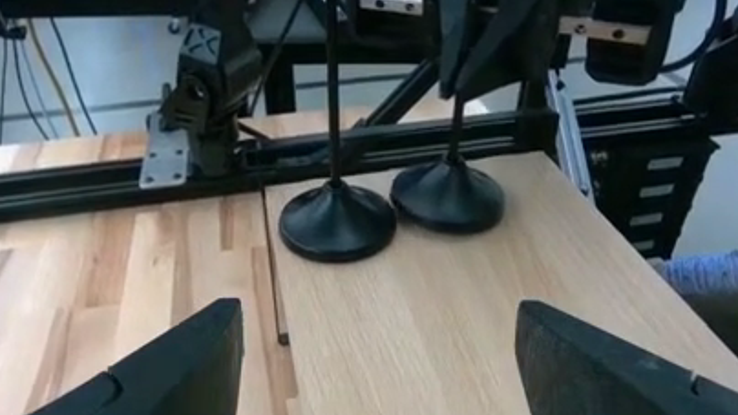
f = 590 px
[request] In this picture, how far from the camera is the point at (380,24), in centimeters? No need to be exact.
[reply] 38 cm from the camera.
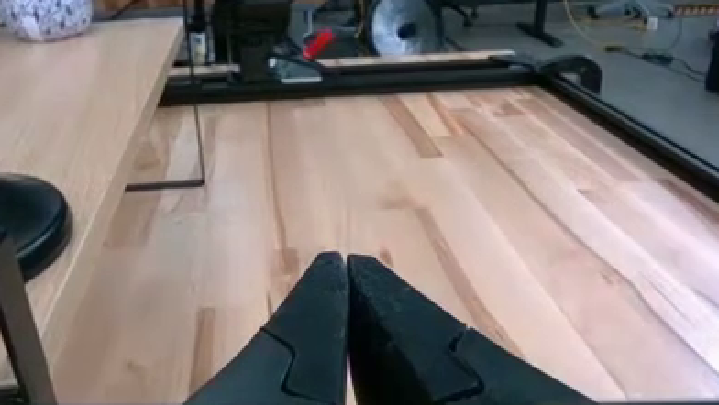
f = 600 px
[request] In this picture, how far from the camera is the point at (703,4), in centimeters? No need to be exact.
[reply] 472 cm from the camera.
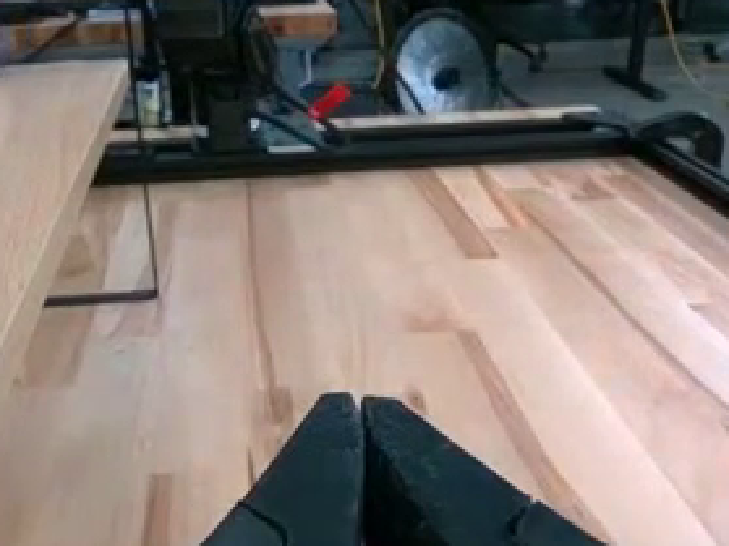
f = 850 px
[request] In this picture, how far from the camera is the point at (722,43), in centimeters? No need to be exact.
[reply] 506 cm from the camera.
